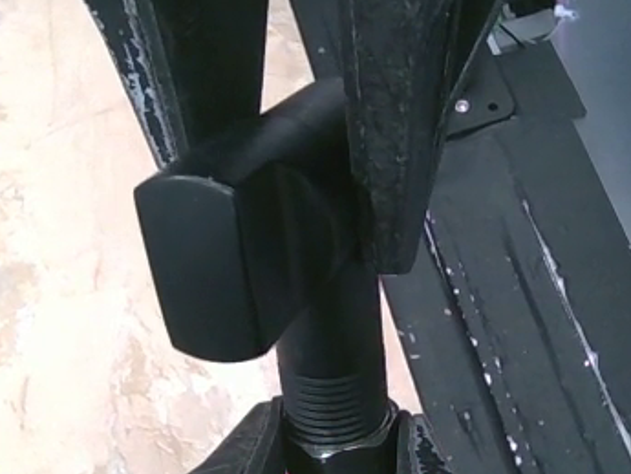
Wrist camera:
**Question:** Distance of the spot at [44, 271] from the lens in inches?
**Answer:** 19.1 inches, roughly.

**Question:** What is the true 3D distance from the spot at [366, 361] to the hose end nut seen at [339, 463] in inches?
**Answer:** It's about 0.8 inches.

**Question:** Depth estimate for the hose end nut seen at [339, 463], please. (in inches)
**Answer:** Roughly 5.0 inches from the viewpoint.

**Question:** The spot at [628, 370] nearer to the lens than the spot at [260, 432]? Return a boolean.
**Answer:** False

